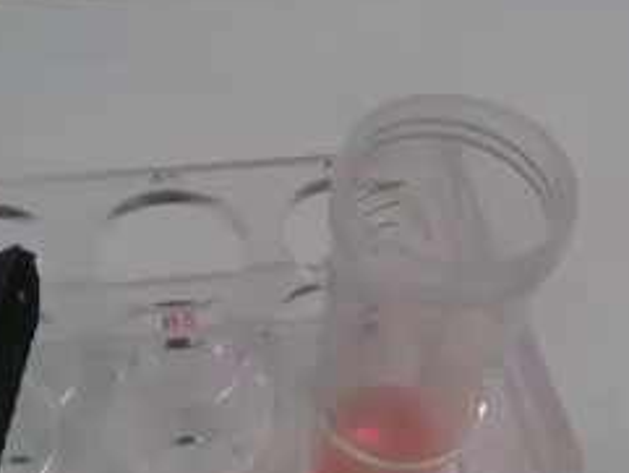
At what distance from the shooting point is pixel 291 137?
0.948 ft

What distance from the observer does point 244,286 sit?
16.1 centimetres

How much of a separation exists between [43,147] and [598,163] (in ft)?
0.609

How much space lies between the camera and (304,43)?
32.2cm

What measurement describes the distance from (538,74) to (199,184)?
0.609 feet

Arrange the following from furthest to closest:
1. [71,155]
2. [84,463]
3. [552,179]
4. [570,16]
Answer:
[570,16]
[71,155]
[84,463]
[552,179]

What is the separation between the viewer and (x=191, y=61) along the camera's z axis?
31.0 centimetres

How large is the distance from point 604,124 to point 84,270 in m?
0.210

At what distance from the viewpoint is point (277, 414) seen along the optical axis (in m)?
0.146

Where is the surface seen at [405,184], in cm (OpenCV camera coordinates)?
(1.2, -0.7, 11.5)

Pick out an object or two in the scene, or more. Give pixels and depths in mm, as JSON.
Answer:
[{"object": "red tube", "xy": [405, 367], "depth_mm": 121}]

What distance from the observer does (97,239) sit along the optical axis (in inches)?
6.44

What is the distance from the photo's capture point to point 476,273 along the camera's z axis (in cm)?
10.7

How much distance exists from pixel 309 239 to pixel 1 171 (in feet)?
0.464

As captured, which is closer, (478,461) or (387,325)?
(387,325)

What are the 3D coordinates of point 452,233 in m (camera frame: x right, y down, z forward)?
(0.019, 0.000, 0.115)

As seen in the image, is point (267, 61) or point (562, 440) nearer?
point (562, 440)

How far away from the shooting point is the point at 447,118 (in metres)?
0.114
